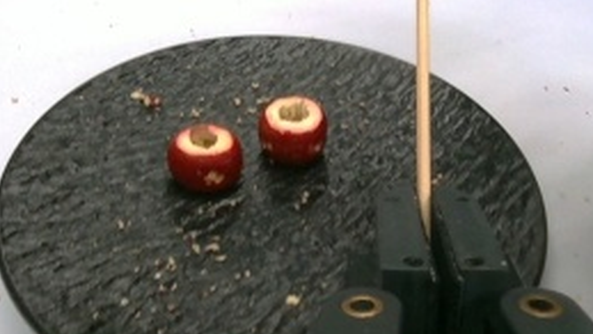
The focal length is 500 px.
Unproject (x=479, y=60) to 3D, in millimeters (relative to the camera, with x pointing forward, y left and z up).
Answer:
(330, -125, 73)

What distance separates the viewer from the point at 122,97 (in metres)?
0.242

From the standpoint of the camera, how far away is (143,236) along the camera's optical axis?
0.189m

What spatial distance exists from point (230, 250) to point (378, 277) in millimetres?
118

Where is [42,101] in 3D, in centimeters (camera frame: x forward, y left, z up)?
(26.6, 12.2, 3.1)

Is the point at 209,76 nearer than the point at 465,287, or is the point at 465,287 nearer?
the point at 465,287

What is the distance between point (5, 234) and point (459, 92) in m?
0.206

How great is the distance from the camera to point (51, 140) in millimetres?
213

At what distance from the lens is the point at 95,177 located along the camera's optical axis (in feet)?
0.677

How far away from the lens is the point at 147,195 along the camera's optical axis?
8.10 inches

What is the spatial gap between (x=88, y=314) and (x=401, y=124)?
0.162 metres

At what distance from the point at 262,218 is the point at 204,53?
0.109m

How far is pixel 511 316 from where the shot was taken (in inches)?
2.49

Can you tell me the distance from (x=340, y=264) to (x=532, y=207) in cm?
8.5

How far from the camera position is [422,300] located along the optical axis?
0.075m

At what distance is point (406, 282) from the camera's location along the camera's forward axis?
0.075 metres

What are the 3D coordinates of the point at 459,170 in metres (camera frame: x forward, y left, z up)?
(0.222, -0.075, -0.001)

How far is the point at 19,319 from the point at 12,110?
0.395ft

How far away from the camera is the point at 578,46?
0.358m

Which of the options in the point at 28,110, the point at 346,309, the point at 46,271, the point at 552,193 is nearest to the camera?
the point at 346,309

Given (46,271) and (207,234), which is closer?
(46,271)

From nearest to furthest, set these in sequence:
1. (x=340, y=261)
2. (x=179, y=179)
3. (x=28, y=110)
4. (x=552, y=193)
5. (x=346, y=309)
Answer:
1. (x=346, y=309)
2. (x=340, y=261)
3. (x=179, y=179)
4. (x=552, y=193)
5. (x=28, y=110)

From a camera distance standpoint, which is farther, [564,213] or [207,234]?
[564,213]
